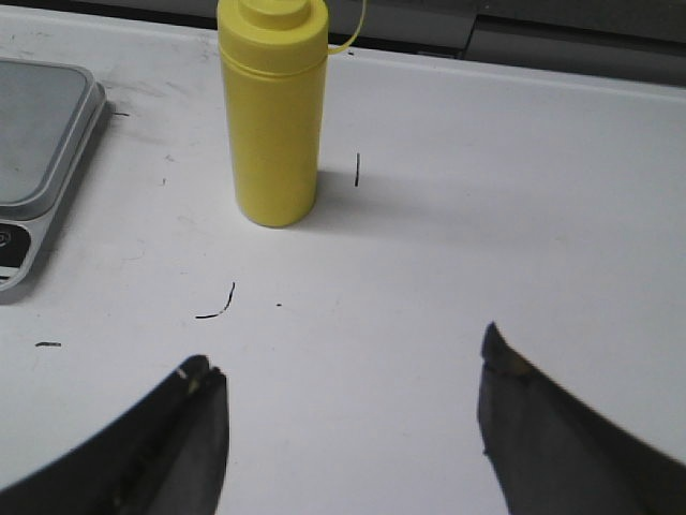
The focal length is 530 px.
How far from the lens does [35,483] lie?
0.224ft

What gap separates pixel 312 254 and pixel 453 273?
0.354 ft

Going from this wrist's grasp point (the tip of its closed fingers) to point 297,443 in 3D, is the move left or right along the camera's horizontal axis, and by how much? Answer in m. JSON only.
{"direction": "left", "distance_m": 0.028}

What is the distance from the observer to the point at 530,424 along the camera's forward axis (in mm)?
87

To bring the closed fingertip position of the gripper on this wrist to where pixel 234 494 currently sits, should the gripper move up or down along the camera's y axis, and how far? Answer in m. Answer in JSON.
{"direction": "down", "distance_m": 0.109}

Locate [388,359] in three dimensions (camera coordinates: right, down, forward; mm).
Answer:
(33, 77, 356)

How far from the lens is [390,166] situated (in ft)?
1.49

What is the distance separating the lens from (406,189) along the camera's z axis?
1.449ft

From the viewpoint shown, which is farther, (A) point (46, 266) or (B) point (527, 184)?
(B) point (527, 184)

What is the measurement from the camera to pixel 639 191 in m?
0.47

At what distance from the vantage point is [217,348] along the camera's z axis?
34.9 centimetres

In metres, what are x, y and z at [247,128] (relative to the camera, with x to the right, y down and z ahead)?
(-0.056, -0.071, 0.321)

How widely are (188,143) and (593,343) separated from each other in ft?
1.15

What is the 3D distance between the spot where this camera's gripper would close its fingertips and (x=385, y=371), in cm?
24.1

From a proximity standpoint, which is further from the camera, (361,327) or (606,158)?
(606,158)

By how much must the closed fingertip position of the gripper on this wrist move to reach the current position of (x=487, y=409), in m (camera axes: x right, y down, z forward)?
(0.027, 0.002, -0.007)

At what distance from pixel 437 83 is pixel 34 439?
43.9cm

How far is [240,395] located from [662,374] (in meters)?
0.29

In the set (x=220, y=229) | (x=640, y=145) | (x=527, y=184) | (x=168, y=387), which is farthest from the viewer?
(x=640, y=145)

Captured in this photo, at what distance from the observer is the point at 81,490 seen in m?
0.07

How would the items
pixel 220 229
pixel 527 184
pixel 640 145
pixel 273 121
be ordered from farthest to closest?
pixel 640 145
pixel 527 184
pixel 220 229
pixel 273 121

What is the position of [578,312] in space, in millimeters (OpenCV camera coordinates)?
(175, 50, 391)

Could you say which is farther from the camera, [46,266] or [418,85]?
[418,85]

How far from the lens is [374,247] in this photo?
0.41 meters

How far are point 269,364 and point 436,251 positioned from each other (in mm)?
155

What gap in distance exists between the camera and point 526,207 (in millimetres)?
443

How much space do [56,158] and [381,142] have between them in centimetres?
25.6
